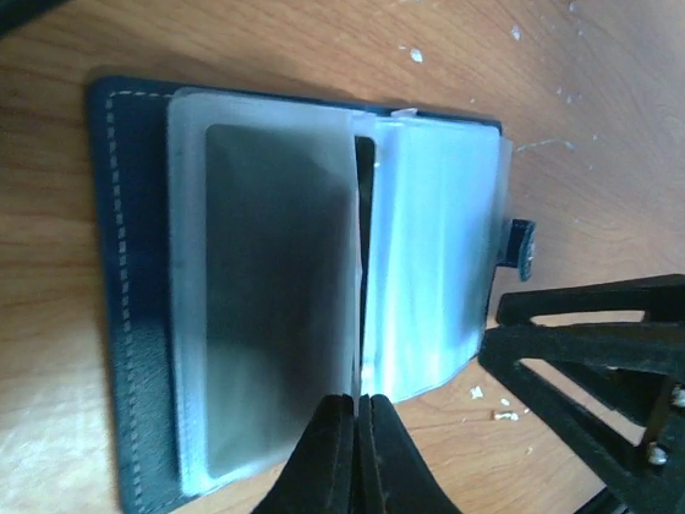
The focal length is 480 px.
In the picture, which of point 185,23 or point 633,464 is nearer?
point 185,23

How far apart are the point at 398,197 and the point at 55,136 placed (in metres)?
0.094

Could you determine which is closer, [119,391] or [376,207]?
[119,391]

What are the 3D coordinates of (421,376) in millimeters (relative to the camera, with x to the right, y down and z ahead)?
(29, 44, 178)

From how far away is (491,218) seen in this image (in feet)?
0.637

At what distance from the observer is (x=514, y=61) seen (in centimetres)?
20.3

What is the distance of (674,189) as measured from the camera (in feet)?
1.373

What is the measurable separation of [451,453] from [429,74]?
0.551ft

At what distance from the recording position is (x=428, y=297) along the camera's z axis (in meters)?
0.171

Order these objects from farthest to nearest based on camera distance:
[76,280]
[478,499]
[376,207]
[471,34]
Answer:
[478,499], [471,34], [376,207], [76,280]

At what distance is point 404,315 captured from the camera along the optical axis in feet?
0.539

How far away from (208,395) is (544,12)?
0.214m

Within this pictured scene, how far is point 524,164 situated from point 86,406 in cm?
20.1

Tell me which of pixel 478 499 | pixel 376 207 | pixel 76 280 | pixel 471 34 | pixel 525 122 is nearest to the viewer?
pixel 76 280

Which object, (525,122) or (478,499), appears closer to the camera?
(525,122)

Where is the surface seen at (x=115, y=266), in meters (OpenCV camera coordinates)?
(-0.049, 0.002, 0.104)

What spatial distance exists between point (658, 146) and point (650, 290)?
233 millimetres

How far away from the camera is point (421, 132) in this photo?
0.500 ft

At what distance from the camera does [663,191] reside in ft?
1.298

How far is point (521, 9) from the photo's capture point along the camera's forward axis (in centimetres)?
20.0

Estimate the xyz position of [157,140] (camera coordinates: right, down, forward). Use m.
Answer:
(-0.040, -0.025, 0.104)

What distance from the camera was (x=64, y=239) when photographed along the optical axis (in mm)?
97

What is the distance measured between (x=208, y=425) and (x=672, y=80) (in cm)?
41.6
